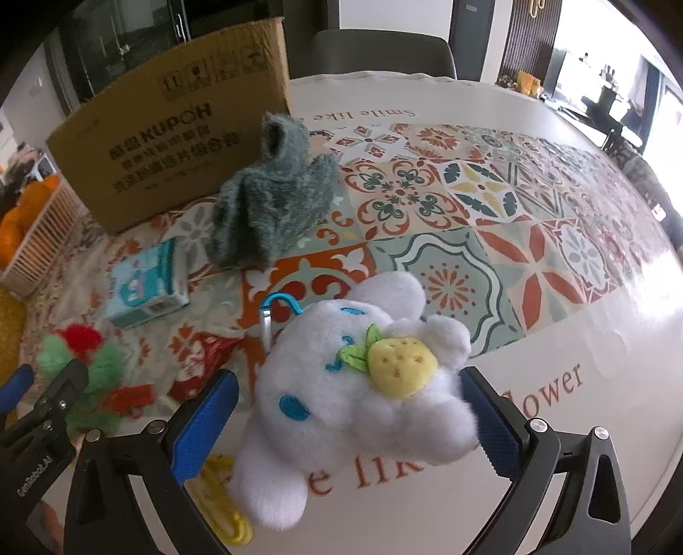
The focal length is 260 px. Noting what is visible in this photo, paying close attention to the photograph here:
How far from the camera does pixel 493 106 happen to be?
36.7cm

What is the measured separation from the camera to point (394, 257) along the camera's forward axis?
184 mm

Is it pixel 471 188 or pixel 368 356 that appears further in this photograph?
pixel 471 188

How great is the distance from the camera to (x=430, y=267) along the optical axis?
0.590ft

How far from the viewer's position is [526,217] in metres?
0.208

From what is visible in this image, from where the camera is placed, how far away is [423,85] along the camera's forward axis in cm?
39.4

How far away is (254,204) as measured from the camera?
0.125m

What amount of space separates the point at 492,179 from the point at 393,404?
0.863ft

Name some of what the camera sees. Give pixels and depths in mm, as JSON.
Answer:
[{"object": "white plush", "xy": [358, 401], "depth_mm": 86}]

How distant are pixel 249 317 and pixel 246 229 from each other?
5.9cm

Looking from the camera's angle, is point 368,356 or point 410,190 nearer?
point 368,356

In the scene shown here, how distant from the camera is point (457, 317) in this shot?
16.2 centimetres

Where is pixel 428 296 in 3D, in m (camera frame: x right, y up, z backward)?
(0.055, -0.002, -0.169)

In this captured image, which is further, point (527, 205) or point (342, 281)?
point (527, 205)

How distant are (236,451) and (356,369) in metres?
0.099

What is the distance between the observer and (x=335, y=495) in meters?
0.113

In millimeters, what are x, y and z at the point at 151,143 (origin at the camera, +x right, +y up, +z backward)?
(-160, 124, -146)

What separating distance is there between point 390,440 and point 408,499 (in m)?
0.073
